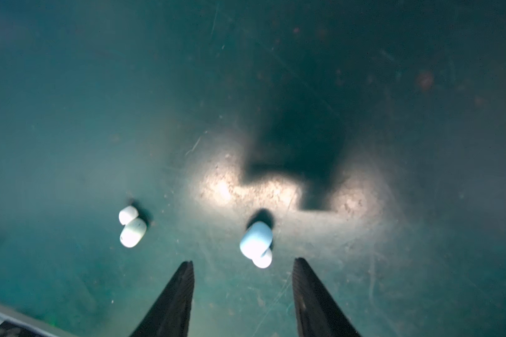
For alignment with the whitish earbud located at (131, 228), is a rightward move of the end effector required? Write 1 for yes and 0 for no.
=> 0
Depth of the whitish earbud located at (131, 228) from the viewer? Reply in plain English.
=> The photo places the whitish earbud located at (131, 228) at a depth of 14.7 cm.
The gripper needs to line up with the pale blue earbud located at (256, 245); what side-to-side move does that take? Reply in plain English.
=> Measured sideways from the fingers, the position of the pale blue earbud located at (256, 245) is 0.6 cm to the right.
Give the along-axis distance from the fingertip plane to the pale blue earbud located at (256, 245). Reply in plain English.
=> Along where the gripper points, the separation between its tips and the pale blue earbud located at (256, 245) is 2.1 cm.
